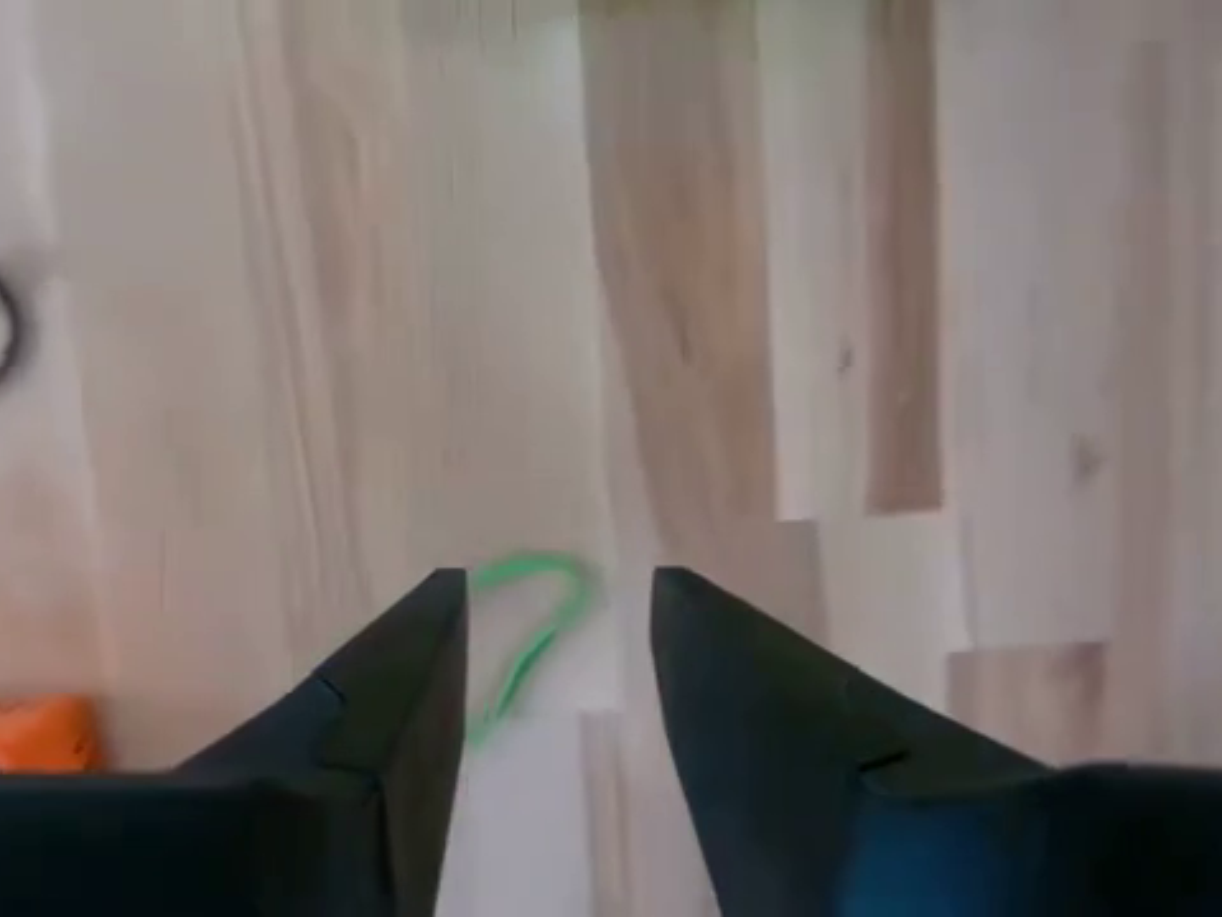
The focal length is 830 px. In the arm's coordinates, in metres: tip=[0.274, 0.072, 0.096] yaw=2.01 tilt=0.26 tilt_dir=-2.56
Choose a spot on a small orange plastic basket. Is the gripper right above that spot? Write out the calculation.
Small orange plastic basket: at (34, 737)
Where the gripper would land: (550, 502)
Error right in the picture ≈ -0.121 m
Error up in the picture ≈ -0.053 m
Picture right, in the arm's axes = (cos(yaw), sin(yaw)) = (cos(2.01), sin(2.01)) = (-0.425, 0.905)
Picture up, in the arm's axes = (-sin(yaw), cos(yaw)) = (-0.905, -0.425)
Move = error right × picture right + error up × picture up = -0.121 × (-0.425, 0.905) + (-0.053) × (-0.905, -0.425) = (0.099, -0.087) m
New position = tip + move = (0.274, 0.072) + (0.099, -0.087) = (0.373, -0.015) m
Distance to move = √(0.099² + (-0.087)²) = 0.132 m
Lined up (within 0.02 m)? 0.132 ≥ 0.02, so no
